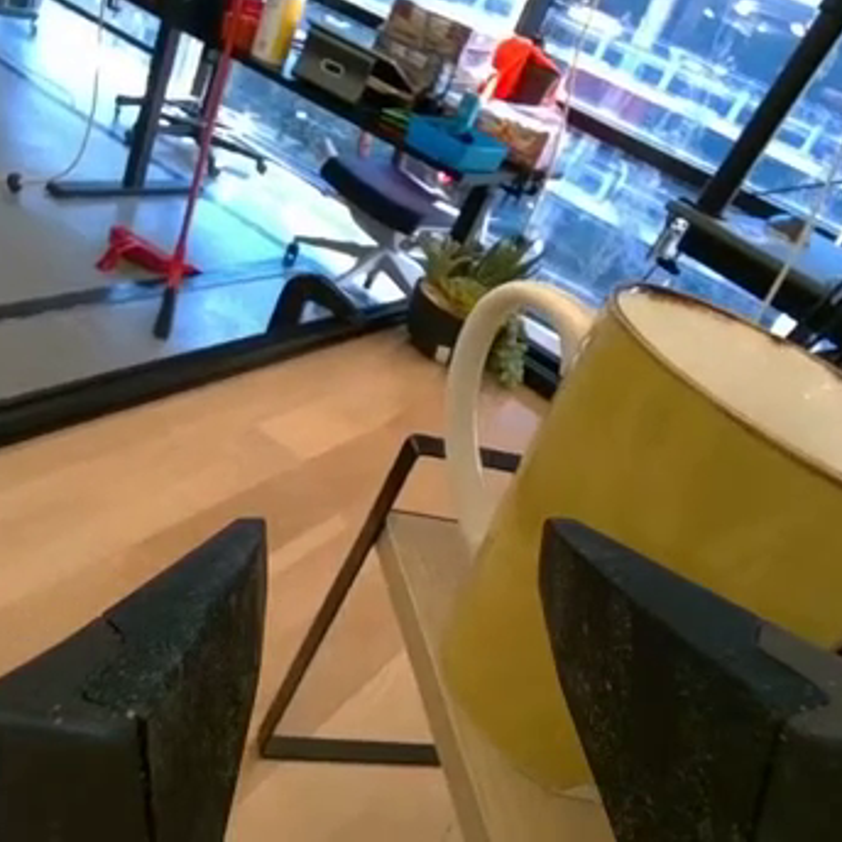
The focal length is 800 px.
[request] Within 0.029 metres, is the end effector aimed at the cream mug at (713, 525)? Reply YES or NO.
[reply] NO
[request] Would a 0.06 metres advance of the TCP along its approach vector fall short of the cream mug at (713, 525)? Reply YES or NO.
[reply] NO
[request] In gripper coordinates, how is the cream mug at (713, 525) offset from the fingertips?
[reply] 0.067 metres right, 0.021 metres down, 0.045 metres forward
